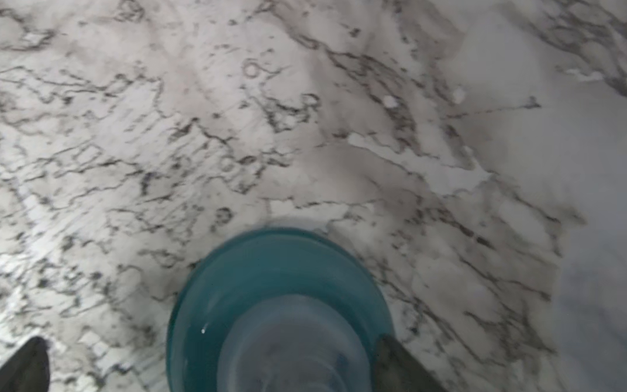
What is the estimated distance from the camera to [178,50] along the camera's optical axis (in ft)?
0.396

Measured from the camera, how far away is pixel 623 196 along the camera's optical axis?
16.2 centimetres

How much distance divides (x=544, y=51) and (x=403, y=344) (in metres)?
0.104

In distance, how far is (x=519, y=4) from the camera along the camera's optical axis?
15.3cm

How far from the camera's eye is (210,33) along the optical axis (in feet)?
0.406

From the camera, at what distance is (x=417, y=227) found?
144 millimetres

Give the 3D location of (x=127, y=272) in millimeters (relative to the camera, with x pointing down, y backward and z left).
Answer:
(23, -118, 59)

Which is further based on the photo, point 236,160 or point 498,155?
point 498,155

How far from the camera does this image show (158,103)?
0.119 meters

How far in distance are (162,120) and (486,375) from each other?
127mm

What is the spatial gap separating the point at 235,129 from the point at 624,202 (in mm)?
131

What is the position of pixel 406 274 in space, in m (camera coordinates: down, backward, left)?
(0.022, -0.143, -0.027)

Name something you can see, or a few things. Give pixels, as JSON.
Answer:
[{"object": "teal nipple collar", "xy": [271, 273]}]

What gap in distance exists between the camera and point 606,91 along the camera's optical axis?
161 millimetres

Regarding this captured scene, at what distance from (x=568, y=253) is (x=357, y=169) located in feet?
0.238

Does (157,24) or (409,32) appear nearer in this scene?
(157,24)

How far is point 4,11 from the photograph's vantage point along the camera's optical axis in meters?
0.104
